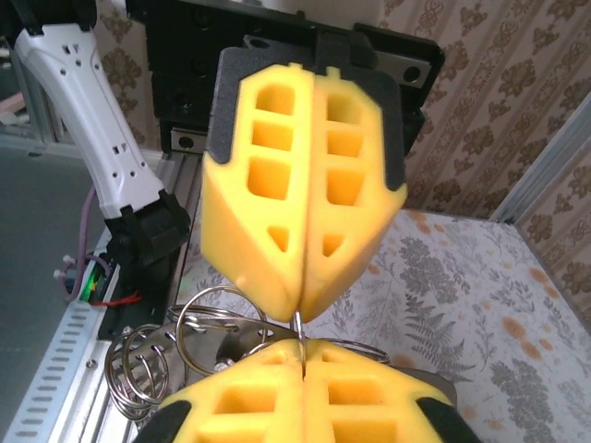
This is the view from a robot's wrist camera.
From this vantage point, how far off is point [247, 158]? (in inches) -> 3.3 in or so.
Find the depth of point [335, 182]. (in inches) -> 3.6 in from the camera.
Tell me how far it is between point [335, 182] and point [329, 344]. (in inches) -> ~1.6 in
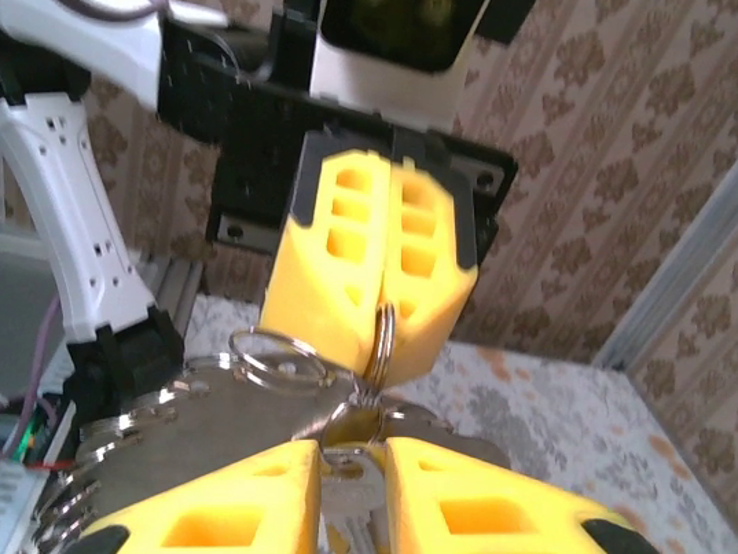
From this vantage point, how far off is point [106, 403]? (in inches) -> 16.8 in or so.
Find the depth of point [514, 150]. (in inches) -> 29.3 in from the camera.
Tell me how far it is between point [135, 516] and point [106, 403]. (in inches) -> ~16.2 in
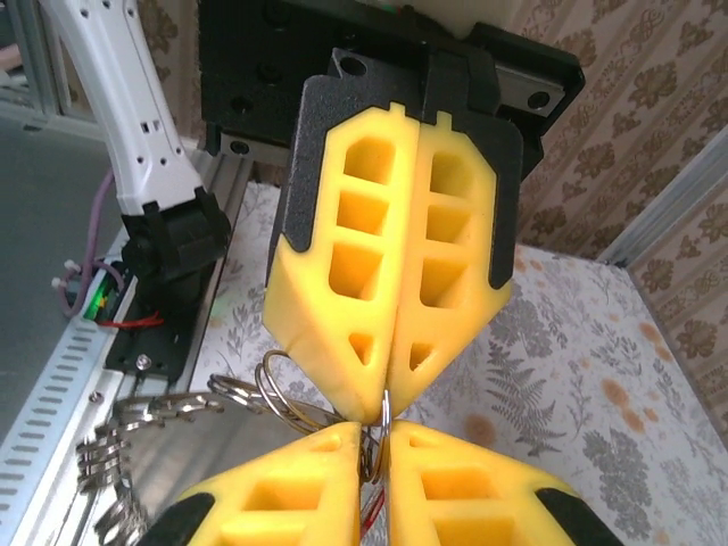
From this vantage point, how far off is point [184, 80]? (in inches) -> 25.0 in or so.
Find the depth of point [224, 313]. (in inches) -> 20.1 in from the camera.
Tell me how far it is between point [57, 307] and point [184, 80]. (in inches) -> ~14.4 in
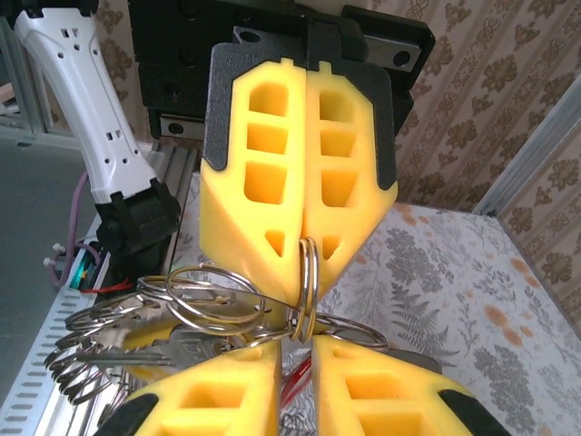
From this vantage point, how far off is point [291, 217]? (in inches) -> 3.3 in or so.
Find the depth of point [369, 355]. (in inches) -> 3.0 in from the camera.
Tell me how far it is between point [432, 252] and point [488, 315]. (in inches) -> ~5.9 in
